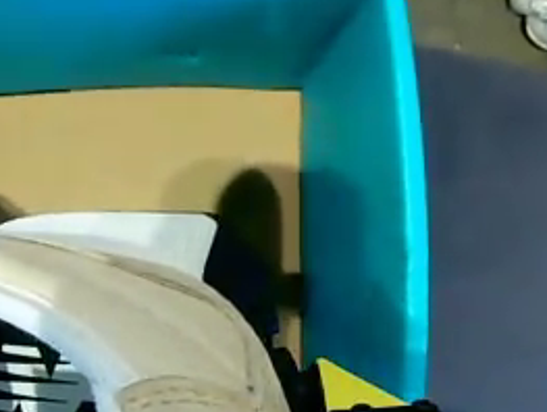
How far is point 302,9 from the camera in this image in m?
0.168

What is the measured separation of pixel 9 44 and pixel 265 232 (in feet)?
0.587

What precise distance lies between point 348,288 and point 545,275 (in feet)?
0.735

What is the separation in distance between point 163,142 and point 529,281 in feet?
0.950

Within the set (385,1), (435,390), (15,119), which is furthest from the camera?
(435,390)

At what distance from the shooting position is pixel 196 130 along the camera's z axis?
0.260 metres

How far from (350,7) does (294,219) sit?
138 millimetres

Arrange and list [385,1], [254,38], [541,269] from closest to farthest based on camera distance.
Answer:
[385,1] → [254,38] → [541,269]

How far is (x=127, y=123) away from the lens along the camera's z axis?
253 millimetres

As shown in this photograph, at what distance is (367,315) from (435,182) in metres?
0.161

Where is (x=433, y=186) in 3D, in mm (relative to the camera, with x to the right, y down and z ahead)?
(112, -14, 292)

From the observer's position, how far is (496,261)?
29.7 centimetres

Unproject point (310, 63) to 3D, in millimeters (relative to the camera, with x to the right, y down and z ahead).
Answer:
(20, -77, 226)

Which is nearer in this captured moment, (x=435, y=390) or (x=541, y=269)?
(x=435, y=390)

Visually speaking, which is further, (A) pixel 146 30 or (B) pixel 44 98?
(B) pixel 44 98

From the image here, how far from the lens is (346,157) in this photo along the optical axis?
0.187 m

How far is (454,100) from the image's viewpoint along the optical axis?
0.985ft

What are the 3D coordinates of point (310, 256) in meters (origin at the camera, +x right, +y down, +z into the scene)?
(0.021, 0.029, 0.245)

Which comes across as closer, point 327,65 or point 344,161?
point 344,161

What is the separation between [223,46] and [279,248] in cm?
12.3

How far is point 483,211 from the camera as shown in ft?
0.977

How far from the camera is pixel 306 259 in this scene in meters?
0.257

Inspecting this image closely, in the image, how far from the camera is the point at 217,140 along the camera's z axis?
0.857 ft
